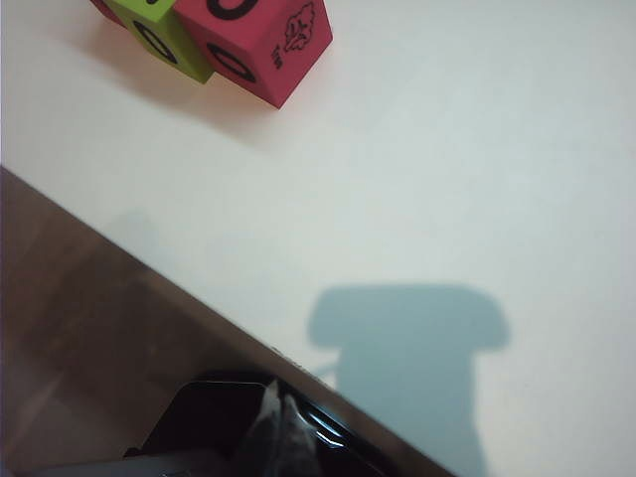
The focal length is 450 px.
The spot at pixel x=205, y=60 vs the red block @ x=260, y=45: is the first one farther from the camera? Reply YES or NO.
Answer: YES
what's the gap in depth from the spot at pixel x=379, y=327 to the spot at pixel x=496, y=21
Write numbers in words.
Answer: Three centimetres
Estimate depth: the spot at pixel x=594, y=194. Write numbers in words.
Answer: Twenty centimetres
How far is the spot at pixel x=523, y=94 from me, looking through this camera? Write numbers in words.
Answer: Twenty-two centimetres
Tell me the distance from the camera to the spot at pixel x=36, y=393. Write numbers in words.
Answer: One hundred nine centimetres
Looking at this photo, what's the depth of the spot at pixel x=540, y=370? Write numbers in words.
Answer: Nineteen centimetres
